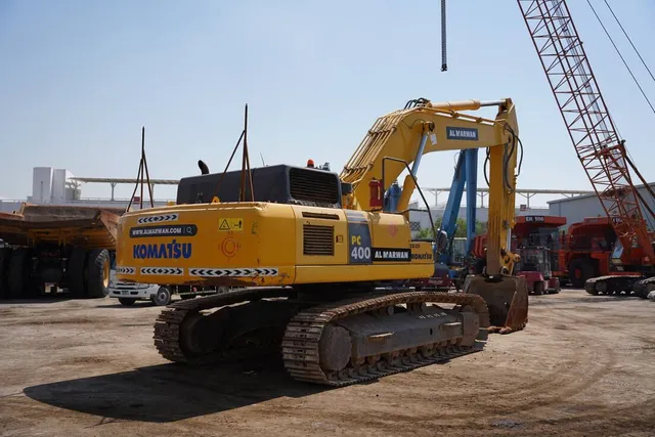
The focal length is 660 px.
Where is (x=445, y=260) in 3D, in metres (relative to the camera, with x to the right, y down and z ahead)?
(4.78, 1.70, 26.53)

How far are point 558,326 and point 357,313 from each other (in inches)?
313

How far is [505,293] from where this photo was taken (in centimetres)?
1356

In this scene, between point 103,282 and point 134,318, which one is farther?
point 103,282

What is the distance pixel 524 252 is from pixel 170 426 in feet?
78.8

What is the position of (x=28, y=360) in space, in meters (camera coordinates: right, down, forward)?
(-4.52, 2.15, 9.91)

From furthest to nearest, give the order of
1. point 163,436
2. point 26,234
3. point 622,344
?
point 26,234 → point 622,344 → point 163,436

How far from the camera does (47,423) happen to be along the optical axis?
622 centimetres

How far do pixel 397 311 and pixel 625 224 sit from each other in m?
26.6

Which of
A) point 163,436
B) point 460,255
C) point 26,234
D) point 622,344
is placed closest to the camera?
point 163,436

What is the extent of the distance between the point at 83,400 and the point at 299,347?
8.06ft

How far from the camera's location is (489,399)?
290 inches

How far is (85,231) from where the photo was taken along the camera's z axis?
22.5m

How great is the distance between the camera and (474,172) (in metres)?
24.7

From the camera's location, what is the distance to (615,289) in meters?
27.6

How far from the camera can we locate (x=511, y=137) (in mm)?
14391

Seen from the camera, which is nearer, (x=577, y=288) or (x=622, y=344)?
(x=622, y=344)

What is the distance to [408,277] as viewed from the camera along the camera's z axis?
9523 mm

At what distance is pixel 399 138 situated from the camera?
450 inches

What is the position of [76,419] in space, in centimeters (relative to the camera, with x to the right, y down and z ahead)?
(-245, 195, 638)

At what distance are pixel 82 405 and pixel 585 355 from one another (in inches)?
307

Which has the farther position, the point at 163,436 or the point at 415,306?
the point at 415,306

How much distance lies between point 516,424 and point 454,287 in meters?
19.7
